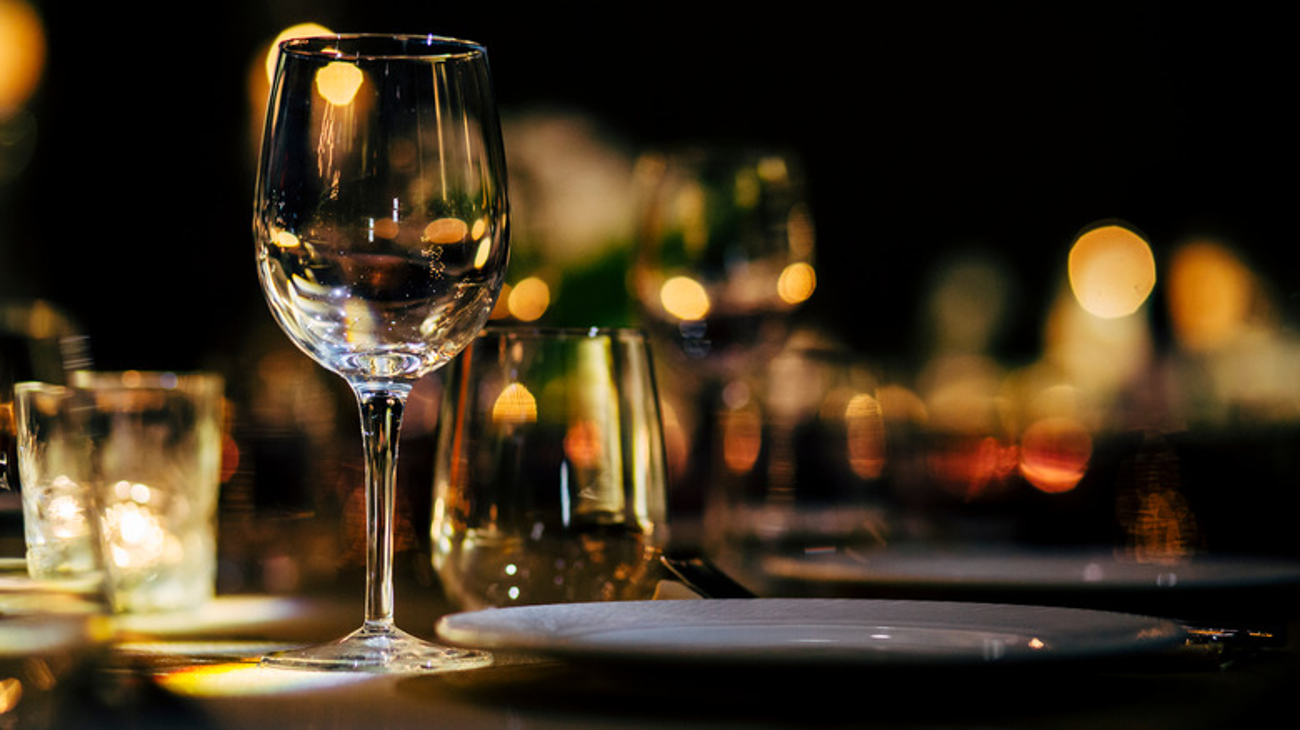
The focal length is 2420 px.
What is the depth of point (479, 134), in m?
0.855
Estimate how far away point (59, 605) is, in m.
0.636
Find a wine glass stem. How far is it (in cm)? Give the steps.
Location: (380, 495)
Edge pixels: (379, 629), (382, 387)
Size in the image = sqrt((382 - 379)^2 + (629 - 387)^2) = 242 px
Real size ≈ 8.5 cm
Distance from the camera = focal length * real size / size in the image = 2420 * 8.5 / 242 = 85.0 cm
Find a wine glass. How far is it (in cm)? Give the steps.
Location: (379, 255)
Edge pixels: (379, 670), (384, 35)
Size in the image = sqrt((384 - 379)^2 + (670 - 35)^2) = 635 px
Real size ≈ 22.1 cm
Distance from the camera = focal length * real size / size in the image = 2420 * 22.1 / 635 = 84.2 cm
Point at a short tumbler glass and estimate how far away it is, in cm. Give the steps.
Location: (549, 469)
Edge pixels: (532, 602), (565, 332)
Size in the image = sqrt((565 - 532)^2 + (602 - 332)^2) = 272 px
Real size ≈ 10.5 cm
Distance from the camera = focal length * real size / size in the image = 2420 * 10.5 / 272 = 93.4 cm
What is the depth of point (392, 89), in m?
0.847
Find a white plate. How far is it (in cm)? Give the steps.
Location: (809, 634)
Edge pixels: (439, 629), (1179, 634)
Size in the image = sqrt((1179 - 439)^2 + (634 - 629)^2) = 740 px
Real size ≈ 23.3 cm
Distance from the camera = focal length * real size / size in the image = 2420 * 23.3 / 740 = 76.2 cm
